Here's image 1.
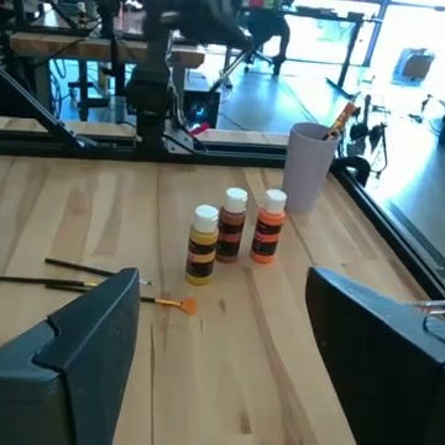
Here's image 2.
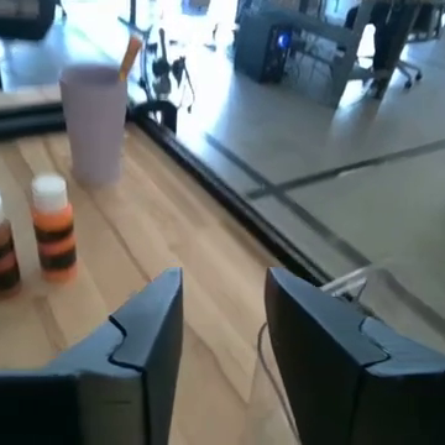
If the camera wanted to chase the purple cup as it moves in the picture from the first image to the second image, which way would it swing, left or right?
left
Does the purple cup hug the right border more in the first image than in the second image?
yes
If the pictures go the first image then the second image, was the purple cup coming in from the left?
no
